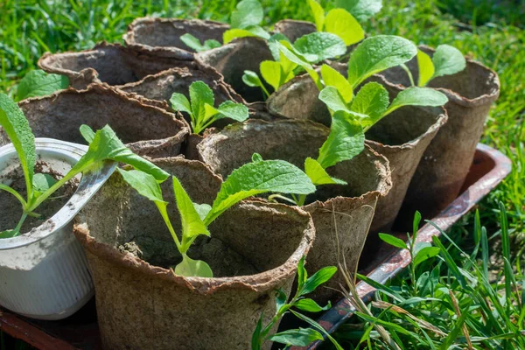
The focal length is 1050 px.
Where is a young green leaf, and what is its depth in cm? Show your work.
Location: (259, 184)
Opposite edges: (213, 201), (304, 172)
Apparent span = √((304 − 213)² + (201 − 172)²) = 96 px
Real span ≈ 3.6 cm
Distance from the camera = focal length × real span / apparent span = 1050 × 3.6 / 96 = 39.4 cm
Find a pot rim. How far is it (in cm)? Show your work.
Location: (213, 282)
Opposite edges: (87, 250), (306, 254)
Apparent span = √((306 − 87)² + (254 − 250)²) = 219 px
Real span ≈ 7.7 cm
Distance from the camera = focal length × real span / apparent span = 1050 × 7.7 / 219 = 36.9 cm
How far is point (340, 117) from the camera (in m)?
0.456
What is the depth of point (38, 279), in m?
0.400
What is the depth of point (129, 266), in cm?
37.0
